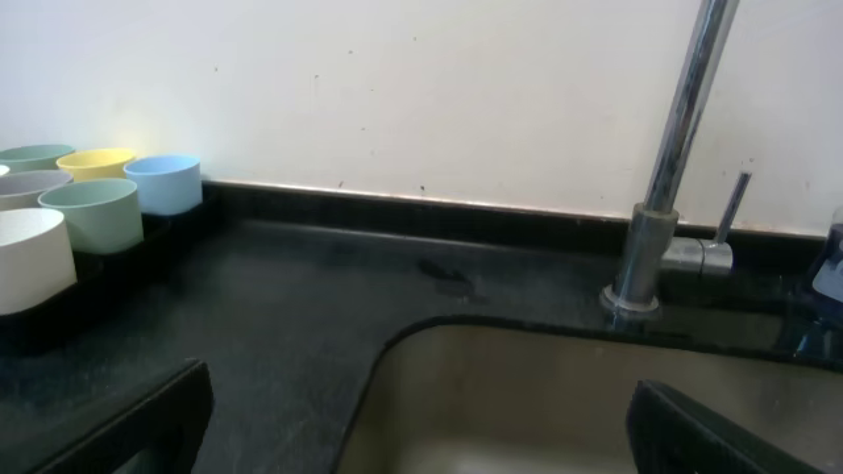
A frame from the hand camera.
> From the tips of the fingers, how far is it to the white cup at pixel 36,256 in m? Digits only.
0.373
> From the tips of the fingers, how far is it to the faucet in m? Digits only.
0.352
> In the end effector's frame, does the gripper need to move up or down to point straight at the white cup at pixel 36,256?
down
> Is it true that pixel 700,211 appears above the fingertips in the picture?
yes
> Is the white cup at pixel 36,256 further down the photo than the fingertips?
no
